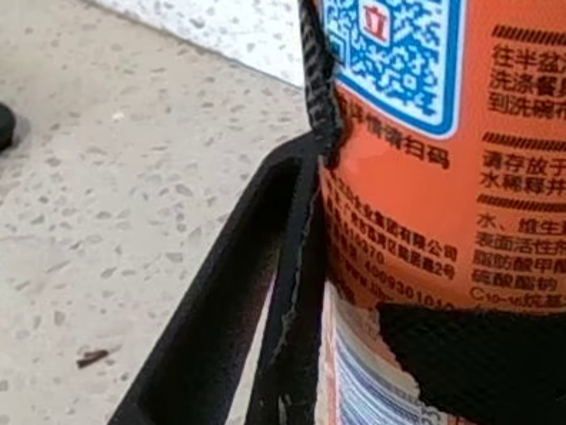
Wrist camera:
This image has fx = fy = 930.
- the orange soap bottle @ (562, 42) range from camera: 0.081 m
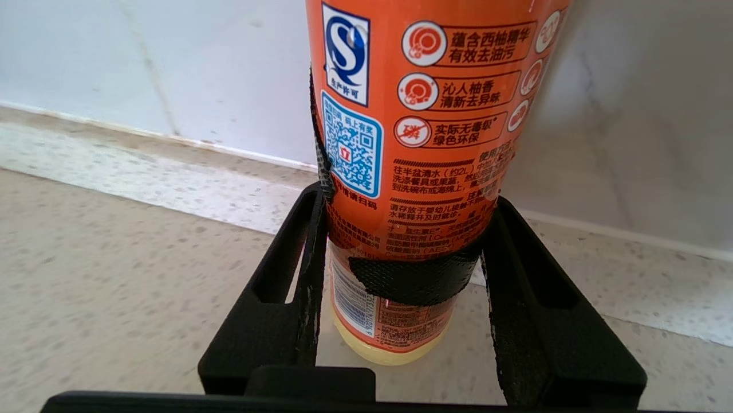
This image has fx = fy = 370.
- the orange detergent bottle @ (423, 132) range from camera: 0.078 m
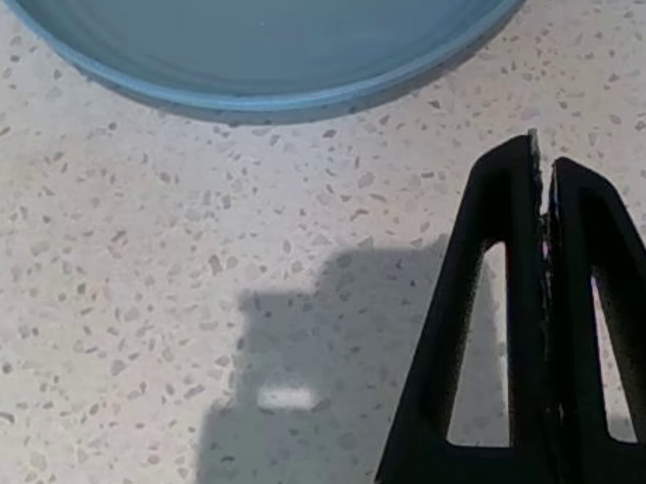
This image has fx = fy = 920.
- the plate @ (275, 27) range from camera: 0.285 m
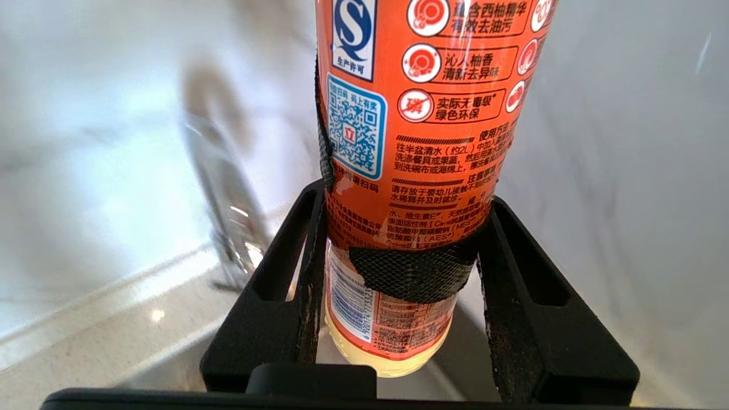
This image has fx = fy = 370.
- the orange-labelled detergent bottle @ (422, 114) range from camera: 0.080 m
